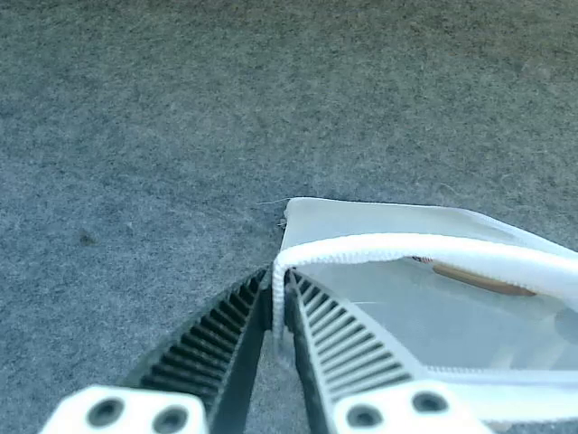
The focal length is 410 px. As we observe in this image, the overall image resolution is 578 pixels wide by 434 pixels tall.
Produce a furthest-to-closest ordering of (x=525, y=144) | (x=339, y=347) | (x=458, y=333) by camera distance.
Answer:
(x=525, y=144), (x=458, y=333), (x=339, y=347)

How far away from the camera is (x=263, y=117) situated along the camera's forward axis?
1.014 ft

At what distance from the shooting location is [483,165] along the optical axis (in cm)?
30.2

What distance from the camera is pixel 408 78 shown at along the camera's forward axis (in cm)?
32.2

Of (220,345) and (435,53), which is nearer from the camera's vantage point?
(220,345)

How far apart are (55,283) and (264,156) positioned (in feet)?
0.539

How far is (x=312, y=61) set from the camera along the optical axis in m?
0.324

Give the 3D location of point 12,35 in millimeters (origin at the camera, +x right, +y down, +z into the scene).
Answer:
(-228, -140, 327)

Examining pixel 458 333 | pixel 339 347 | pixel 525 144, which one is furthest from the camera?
pixel 525 144

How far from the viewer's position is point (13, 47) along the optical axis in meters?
0.324

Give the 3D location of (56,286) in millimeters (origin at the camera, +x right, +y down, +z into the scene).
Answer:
(-158, 50, 271)

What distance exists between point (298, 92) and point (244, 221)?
110 mm

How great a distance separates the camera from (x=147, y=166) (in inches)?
11.64

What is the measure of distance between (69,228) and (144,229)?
0.168 feet

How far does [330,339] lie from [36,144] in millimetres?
296

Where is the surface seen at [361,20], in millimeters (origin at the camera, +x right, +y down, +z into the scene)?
(54, -155, 337)

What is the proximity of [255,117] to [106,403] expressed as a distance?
26.1 cm

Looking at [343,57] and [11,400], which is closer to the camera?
[11,400]

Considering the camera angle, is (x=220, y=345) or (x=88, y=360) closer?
(x=220, y=345)

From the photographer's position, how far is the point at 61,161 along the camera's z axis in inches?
11.65

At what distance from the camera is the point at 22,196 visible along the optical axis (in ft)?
0.946

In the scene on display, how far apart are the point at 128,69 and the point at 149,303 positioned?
0.181 metres

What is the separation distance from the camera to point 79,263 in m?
0.276
